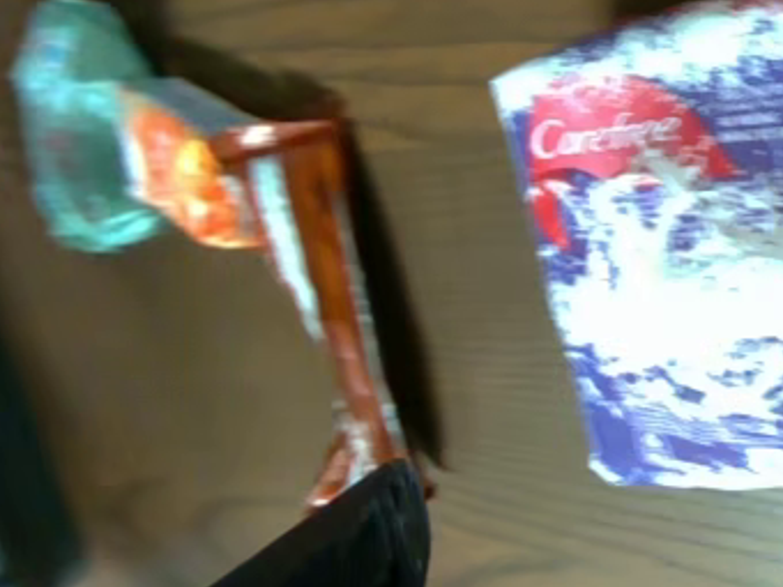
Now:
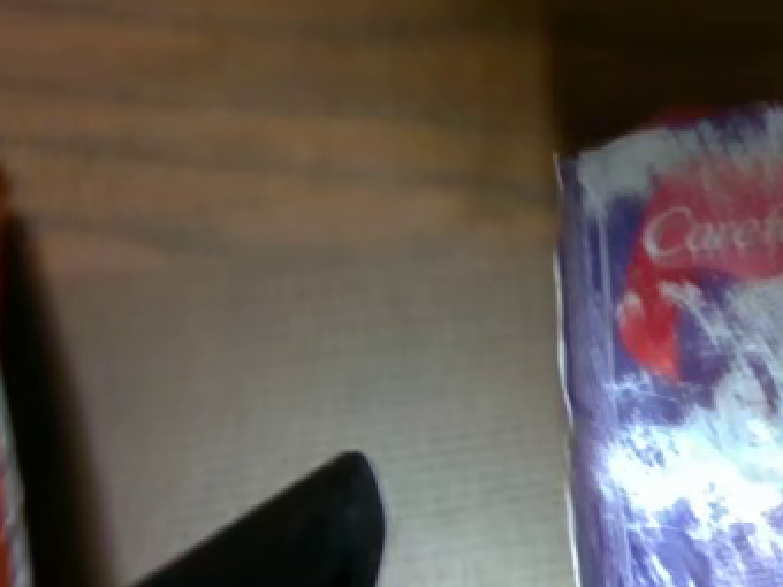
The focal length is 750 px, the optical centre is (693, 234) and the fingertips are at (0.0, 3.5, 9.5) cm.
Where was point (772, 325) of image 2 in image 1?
[614, 218]
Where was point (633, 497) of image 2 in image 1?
[567, 334]
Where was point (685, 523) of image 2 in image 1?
[595, 361]
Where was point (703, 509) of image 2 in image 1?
[601, 354]
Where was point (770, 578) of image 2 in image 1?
[660, 418]
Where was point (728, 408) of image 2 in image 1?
[593, 281]
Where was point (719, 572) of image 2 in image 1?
[626, 402]
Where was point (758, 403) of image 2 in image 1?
[606, 281]
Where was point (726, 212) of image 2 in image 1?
[584, 123]
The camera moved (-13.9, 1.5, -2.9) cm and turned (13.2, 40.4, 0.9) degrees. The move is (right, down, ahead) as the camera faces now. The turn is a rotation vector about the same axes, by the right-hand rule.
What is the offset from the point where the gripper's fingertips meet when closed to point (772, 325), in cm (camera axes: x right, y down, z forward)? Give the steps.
Same point in image 1: (614, 218)
Lens distortion: small
With the camera's turn undone = (614, 218) rotated by (-13.2, -40.4, -0.9) degrees = (-111, 443)
Shift in x = -111 − 772 = -883 px
Pixels from centre = -111 − 693 = -804 px
Depth = (focal length × move right − pixels from centre × move ahead) ÷ shift = (750 × (-13.9) − (-804) × (-2.9)) ÷ (-883) = (-10425 − 2331.6) ÷ (-883) = -12756.6 ÷ (-883) = 14.4 cm
Right of the camera = (x − centre x) × depth ÷ focal length = (772 − 693) × 14.4 ÷ 750 = 1.5 cm
Down from the camera = (y − centre y) × depth ÷ focal length = (325 − 234) × 14.4 ÷ 750 = 1.7 cm
From the fingertips = (right, down, depth) − fingertips = (1.5, 1.7, 14.4) − (0.0, 3.5, 9.5) = (1.5, -1.8, 4.9) cm
Is that point where the fingertips would close? no
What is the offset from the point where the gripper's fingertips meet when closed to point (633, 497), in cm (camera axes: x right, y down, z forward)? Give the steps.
Same point in image 1: (567, 334)
Lens distortion: small
With the camera's turn undone = (567, 334) rotated by (-13.2, -40.4, -0.9) degrees = (-250, 651)
Shift in x = -250 − 633 = -883 px
Pixels from centre = -250 − 693 = -943 px
Depth = (focal length × move right − pixels from centre × move ahead) ÷ shift = (750 × (-13.9) − (-943) × (-2.9)) ÷ (-883) = (-10425 − 2734.7) ÷ (-883) = -13159.7 ÷ (-883) = 14.9 cm
Right of the camera = (x − centre x) × depth ÷ focal length = (633 − 693) × 14.9 ÷ 750 = -1.2 cm
Down from the camera = (y − centre y) × depth ÷ focal length = (497 − 234) × 14.9 ÷ 750 = 5.2 cm
From the fingertips = (right, down, depth) − fingertips = (-1.2, 5.2, 14.9) − (0.0, 3.5, 9.5) = (-1.2, 1.7, 5.4) cm
Is that point where the fingertips would close? no
